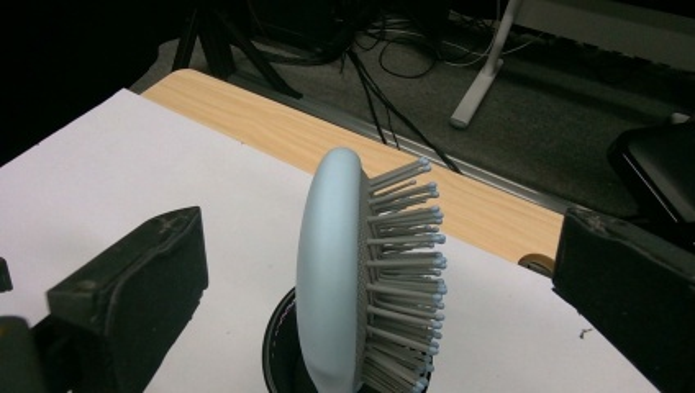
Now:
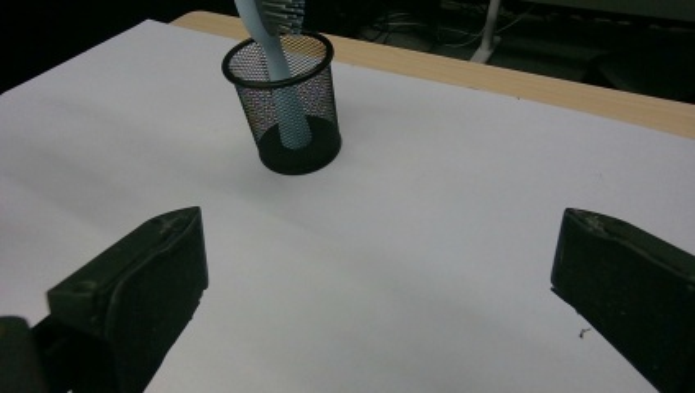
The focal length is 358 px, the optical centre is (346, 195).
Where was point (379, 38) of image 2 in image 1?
[375, 48]
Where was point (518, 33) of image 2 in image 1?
[521, 56]
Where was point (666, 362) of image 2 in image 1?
on the gripper
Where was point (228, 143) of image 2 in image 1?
[243, 360]
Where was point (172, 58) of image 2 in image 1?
[157, 169]
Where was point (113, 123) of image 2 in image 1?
hidden
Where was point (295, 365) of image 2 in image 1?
out of view
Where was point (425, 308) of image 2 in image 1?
out of view
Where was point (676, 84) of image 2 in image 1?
out of view
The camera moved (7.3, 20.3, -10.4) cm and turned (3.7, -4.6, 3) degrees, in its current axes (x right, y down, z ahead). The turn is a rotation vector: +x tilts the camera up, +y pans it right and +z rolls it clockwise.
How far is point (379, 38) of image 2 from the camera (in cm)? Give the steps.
Same point in image 1: (375, 48)
Lens distortion: small
With the camera's turn undone = (375, 48) rotated by (-3.7, 4.6, -3) degrees = (396, 71)
Disparity in y = 71 - 38 = 33 px
Pixels from centre = 71 - 195 = -124 px
Depth = (focal length * move down - pixels from centre * move ahead) / disparity = (358 * 20.3 - (-124) * (-10.4)) / 33 = (7267.4 - 1289.6) / 33 = 5977.8 / 33 = 181.1 cm
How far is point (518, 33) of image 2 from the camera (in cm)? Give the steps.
Same point in image 1: (521, 56)
Lens distortion: small
With the camera's turn undone = (521, 56) rotated by (-3.7, 4.6, -3) degrees = (546, 67)
Disparity in y = 67 - 33 = 34 px
Pixels from centre = 67 - 195 = -128 px
Depth = (focal length * move down - pixels from centre * move ahead) / disparity = (358 * 20.3 - (-128) * (-10.4)) / 34 = (7267.4 - 1331.2) / 34 = 5936.2 / 34 = 174.6 cm
